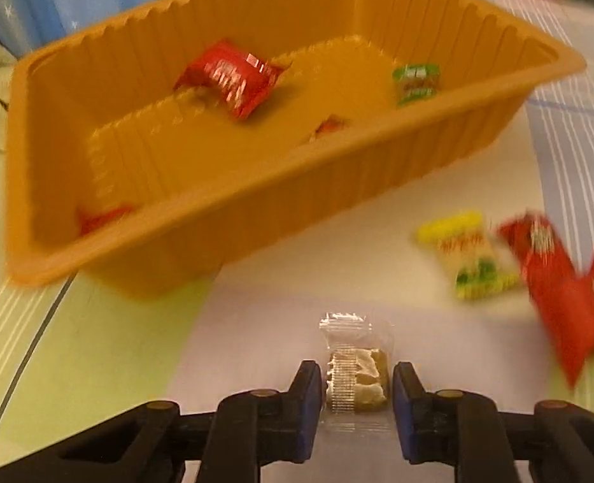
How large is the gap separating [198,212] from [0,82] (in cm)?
103.8

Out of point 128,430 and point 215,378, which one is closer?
point 128,430

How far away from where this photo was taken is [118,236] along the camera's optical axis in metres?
0.141

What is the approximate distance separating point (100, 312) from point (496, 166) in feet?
0.702

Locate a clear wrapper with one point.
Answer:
(357,385)

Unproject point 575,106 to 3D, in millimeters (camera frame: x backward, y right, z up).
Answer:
(-274, 186, 94)

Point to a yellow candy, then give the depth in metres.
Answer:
(469,255), 0.190 metres

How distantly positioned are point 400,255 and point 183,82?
18.1 cm

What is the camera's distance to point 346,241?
0.215 m

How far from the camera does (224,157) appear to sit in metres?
0.262

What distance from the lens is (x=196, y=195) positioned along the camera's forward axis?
0.150 meters

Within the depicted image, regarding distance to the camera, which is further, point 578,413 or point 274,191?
point 274,191

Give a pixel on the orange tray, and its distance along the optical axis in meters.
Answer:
[268,211], 0.189 meters

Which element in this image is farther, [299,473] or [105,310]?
[105,310]

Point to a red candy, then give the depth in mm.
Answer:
[230, 78], 272 mm

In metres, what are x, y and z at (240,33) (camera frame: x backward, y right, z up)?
(-0.308, -0.043, 0.144)

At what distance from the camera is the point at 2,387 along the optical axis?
0.594 ft

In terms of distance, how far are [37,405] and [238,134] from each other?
0.598ft

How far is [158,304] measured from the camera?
203mm

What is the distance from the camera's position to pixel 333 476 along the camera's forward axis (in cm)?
14.7

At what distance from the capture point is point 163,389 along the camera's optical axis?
175mm
